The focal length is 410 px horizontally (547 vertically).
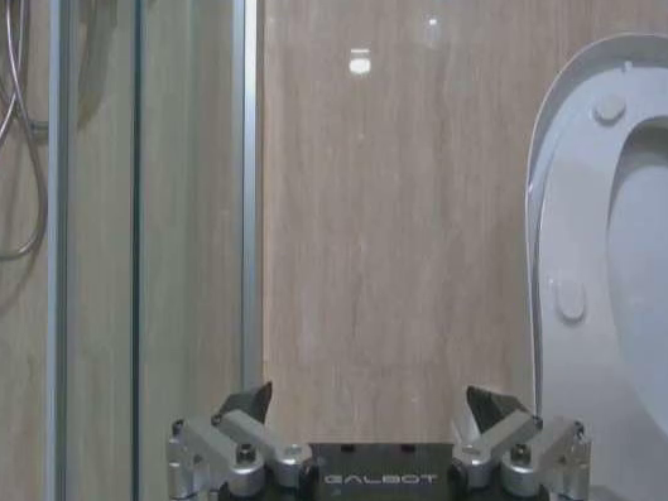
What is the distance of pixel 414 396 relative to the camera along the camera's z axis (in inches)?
31.02

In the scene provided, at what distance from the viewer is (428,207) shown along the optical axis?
2.655 ft

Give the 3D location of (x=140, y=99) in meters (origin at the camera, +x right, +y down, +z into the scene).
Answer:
(-0.205, -0.121, 0.450)

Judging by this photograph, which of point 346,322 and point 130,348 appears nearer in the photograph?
point 130,348

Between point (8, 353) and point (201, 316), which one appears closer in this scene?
point (201, 316)

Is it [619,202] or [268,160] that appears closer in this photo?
[619,202]

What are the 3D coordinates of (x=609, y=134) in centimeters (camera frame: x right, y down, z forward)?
(35.5, -11.3, 51.1)

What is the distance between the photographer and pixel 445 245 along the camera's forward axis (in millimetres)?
801

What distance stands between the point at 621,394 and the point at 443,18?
0.628 m

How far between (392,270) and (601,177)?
0.392 metres

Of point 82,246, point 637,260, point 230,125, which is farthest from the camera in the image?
point 230,125

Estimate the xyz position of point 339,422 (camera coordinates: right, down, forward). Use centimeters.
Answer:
(1.0, 25.1, 79.2)

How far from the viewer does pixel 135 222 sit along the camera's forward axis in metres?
0.430

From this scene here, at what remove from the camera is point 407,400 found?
788 millimetres

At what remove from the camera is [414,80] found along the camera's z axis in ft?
2.723

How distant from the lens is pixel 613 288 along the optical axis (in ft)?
1.705

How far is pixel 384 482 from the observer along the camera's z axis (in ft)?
0.376

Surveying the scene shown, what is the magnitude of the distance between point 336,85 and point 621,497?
27.20 inches

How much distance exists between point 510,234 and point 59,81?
0.725 meters

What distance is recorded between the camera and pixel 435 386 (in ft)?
2.579

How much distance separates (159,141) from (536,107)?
695mm

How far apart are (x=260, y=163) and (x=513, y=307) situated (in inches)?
21.33

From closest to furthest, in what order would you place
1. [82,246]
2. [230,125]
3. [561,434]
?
[561,434], [82,246], [230,125]
